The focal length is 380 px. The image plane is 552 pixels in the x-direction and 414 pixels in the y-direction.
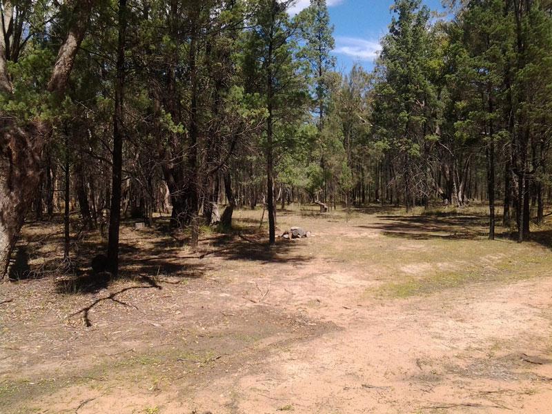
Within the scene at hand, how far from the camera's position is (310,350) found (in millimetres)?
5707

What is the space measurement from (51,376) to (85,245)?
10816 millimetres

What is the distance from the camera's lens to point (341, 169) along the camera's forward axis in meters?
36.7

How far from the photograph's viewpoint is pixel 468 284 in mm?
10289

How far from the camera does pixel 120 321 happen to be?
273 inches

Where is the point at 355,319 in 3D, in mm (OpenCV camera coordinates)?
(1557, 2210, 7512)

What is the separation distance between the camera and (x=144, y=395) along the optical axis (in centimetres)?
436

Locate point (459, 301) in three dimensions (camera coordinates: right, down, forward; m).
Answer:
(4.07, 2.09, 8.48)

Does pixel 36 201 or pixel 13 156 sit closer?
pixel 13 156

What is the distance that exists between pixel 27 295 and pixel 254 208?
116 feet

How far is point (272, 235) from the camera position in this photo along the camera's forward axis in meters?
16.7

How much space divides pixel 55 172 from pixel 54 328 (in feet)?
46.0

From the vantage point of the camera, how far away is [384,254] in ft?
46.5

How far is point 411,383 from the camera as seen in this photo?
458cm

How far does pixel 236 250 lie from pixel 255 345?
911 centimetres

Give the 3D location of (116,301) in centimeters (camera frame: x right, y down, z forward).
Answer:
(-328, 195, 785)

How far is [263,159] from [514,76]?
1146cm

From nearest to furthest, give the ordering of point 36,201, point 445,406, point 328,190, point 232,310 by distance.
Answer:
1. point 445,406
2. point 232,310
3. point 36,201
4. point 328,190

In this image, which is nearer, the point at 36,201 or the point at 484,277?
the point at 484,277

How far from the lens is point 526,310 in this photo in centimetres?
757

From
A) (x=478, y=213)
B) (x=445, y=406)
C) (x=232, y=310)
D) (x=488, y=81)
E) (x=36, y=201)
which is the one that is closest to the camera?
(x=445, y=406)

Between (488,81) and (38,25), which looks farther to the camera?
(488,81)

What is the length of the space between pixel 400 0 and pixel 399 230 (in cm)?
2036
